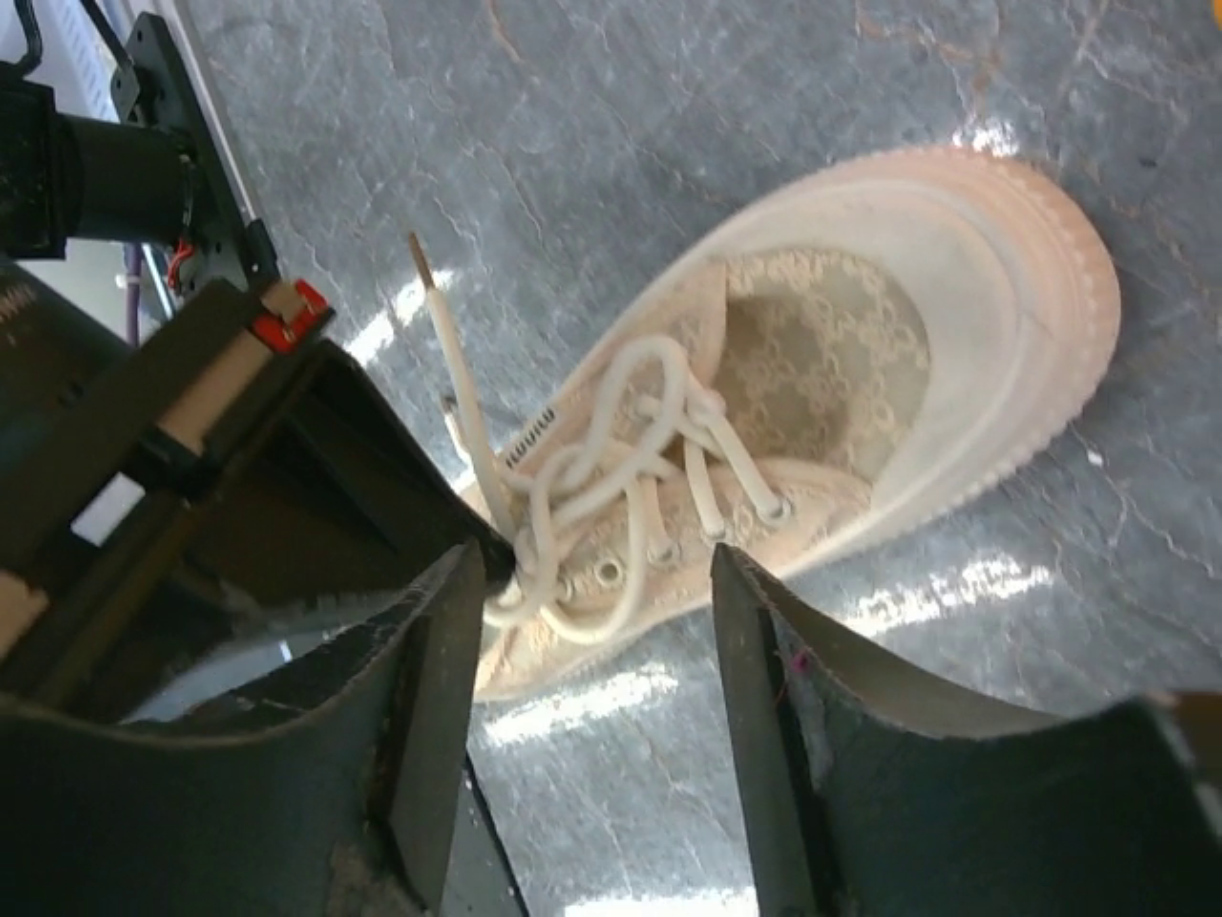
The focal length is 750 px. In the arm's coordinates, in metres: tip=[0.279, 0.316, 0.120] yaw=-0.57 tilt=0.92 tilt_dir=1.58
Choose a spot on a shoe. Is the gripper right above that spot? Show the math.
Shoe: pixel (888, 333)
Where the gripper would land: (715, 518)
Error right in the picture ~ 0.040 m
Error up in the picture ~ 0.046 m
Picture right, in the arm's axes = (cos(yaw), sin(yaw)) = (cos(-0.57), sin(-0.57)) = (0.842, -0.540)
Picture up, in the arm's axes = (-sin(yaw), cos(yaw)) = (0.540, 0.842)
Move = error right * picture right + error up * picture up = 0.040 * (0.842, -0.540) + 0.046 * (0.540, 0.842) = (0.059, 0.017) m
Target = tip + move = (0.279, 0.316) + (0.059, 0.017) = (0.338, 0.333) m
Distance to move = sqrt(0.059**2 + 0.017**2) = 0.061 m
Lined up (within 0.02 m)? 0.061 >= 0.02, so no
